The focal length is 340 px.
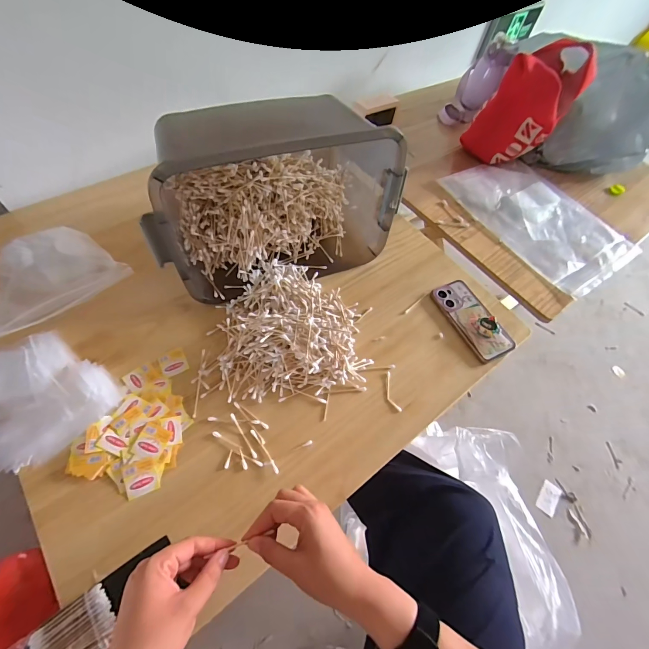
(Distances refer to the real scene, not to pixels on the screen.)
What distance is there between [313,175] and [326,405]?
0.392 meters

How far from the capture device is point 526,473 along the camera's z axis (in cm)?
104.4

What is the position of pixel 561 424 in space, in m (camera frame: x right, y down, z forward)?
(0.794, 0.335, 1.142)

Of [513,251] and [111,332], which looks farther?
[513,251]

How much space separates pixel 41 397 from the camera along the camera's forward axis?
47.4cm

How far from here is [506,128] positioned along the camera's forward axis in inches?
32.75

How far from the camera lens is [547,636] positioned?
603 millimetres

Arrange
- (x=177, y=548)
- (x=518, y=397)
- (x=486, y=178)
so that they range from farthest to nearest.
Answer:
(x=518, y=397)
(x=486, y=178)
(x=177, y=548)

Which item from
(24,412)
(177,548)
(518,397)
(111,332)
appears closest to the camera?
(177,548)

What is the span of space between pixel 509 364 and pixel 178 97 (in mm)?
1230

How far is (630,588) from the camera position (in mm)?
925

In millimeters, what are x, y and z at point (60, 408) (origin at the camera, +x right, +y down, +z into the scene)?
(-359, 114, 466)

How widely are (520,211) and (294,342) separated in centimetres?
65.1

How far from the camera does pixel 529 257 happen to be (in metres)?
0.742

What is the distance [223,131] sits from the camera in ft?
1.693

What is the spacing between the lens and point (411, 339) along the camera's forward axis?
0.596 m

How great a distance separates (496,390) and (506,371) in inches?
2.99

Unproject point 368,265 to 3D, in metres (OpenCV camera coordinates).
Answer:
(0.087, -0.115, 0.670)

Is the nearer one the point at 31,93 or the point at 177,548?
the point at 177,548

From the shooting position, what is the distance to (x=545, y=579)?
64.5 centimetres

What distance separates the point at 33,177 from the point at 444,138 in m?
1.031

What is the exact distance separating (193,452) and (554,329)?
58.06 inches

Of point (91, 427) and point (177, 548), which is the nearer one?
point (177, 548)
